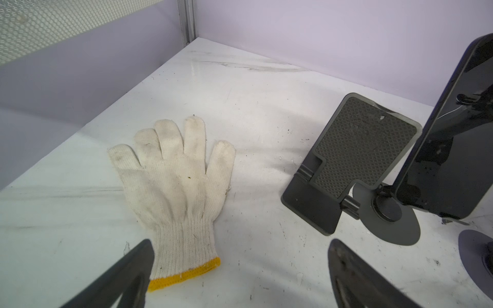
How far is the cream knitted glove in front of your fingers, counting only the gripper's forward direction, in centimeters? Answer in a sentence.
In the gripper's forward direction, the gap from the tips to the cream knitted glove measures 10cm.
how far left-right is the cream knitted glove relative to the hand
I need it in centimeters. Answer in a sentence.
The left/right displacement of the cream knitted glove relative to the tool tip is 8cm left.
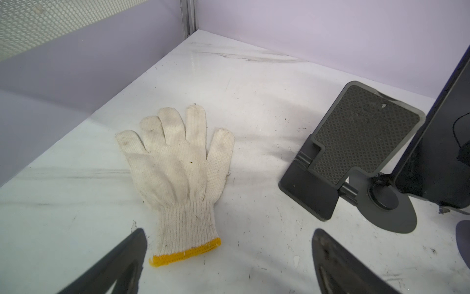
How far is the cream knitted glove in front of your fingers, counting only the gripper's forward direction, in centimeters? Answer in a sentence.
In the gripper's forward direction, the gap from the tips to the cream knitted glove measures 11cm.
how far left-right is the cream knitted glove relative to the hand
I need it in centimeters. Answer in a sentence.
The left/right displacement of the cream knitted glove relative to the tool tip is 7cm left.
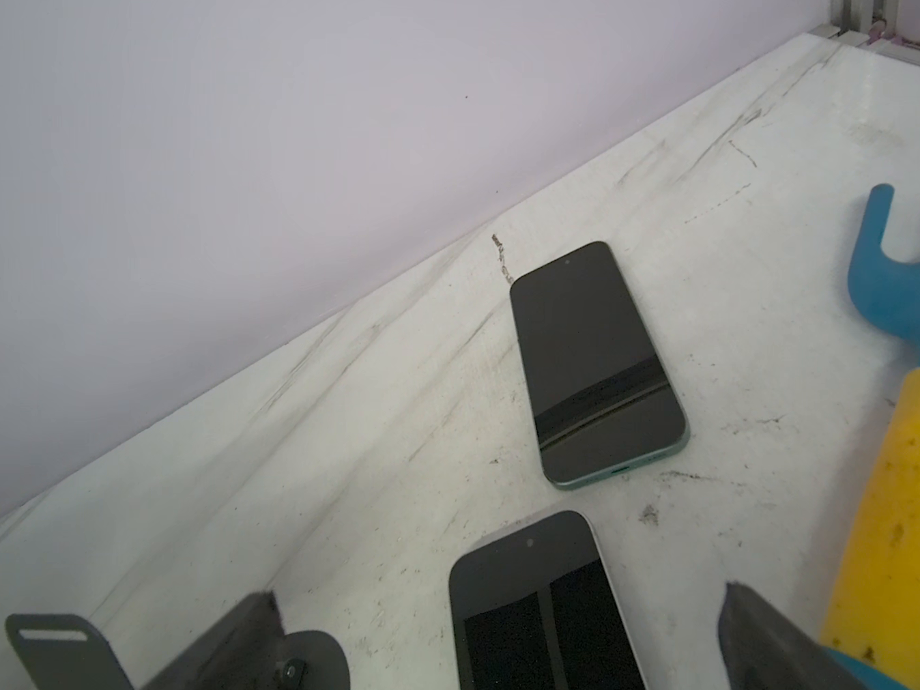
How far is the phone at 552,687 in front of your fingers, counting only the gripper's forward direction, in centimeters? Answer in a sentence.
In the gripper's forward direction, the gap from the tips to the phone at 552,687 measures 4cm.
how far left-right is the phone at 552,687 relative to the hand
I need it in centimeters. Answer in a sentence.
The left/right displacement of the phone at 552,687 relative to the tool tip is 2cm right.
